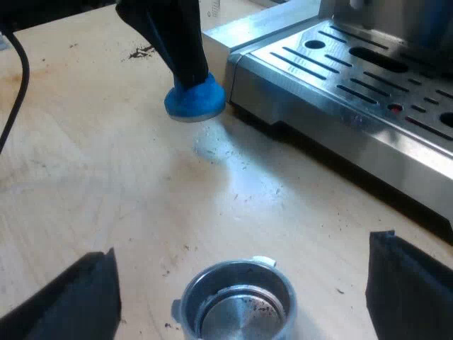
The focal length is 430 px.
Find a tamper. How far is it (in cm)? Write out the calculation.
Position in the image: (195, 99)
Opposite edges: (165, 108), (224, 91)
Span in pixels = sqrt((224 - 165)^2 + (108 - 91)^2) = 61 px
Actual span: about 4.9 cm
Distance = focal length * actual span / span in pixels = 430 * 4.9 / 61 = 34.5 cm
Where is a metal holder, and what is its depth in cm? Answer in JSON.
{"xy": [237, 301], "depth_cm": 25.2}
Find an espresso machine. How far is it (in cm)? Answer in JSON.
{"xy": [333, 92], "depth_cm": 33.3}
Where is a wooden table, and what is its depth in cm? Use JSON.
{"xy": [85, 177], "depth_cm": 35.9}
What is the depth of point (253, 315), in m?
0.25
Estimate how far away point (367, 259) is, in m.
0.28
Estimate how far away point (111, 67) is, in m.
0.50
